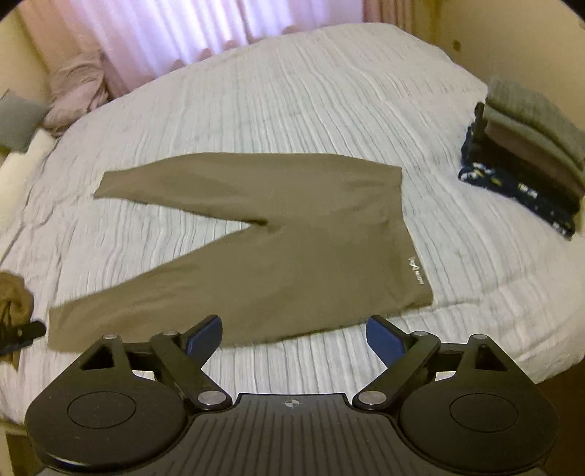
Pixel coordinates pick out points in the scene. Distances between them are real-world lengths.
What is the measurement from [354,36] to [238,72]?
1.765 ft

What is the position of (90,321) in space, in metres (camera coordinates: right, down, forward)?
(-0.423, 0.142, 0.443)

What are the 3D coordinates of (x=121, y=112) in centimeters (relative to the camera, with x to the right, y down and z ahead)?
(-76.8, -62.9, 92.5)

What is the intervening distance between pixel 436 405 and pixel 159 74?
6.814ft

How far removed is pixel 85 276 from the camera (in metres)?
0.511

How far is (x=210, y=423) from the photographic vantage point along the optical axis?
0.048 meters

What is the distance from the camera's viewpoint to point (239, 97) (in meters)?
0.756

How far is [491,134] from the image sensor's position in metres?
0.390

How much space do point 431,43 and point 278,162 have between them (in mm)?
2092

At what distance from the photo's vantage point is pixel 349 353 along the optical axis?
346mm

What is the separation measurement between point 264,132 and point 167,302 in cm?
46.5

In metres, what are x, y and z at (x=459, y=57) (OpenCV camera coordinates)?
(1.307, -1.535, 1.433)

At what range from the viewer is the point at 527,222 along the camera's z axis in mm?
389

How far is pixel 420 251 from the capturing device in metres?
0.416

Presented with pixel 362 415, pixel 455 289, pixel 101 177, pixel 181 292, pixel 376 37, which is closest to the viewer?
pixel 362 415

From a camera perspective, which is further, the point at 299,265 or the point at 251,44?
the point at 251,44

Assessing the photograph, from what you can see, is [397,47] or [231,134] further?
[397,47]

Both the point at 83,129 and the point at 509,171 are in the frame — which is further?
the point at 83,129

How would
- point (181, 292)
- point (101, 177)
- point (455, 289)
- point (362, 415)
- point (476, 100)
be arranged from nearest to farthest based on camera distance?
point (362, 415)
point (455, 289)
point (181, 292)
point (476, 100)
point (101, 177)

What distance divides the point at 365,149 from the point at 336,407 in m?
0.582

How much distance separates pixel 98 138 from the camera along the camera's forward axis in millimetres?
853

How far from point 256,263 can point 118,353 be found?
1.240 ft

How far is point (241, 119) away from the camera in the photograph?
0.690m
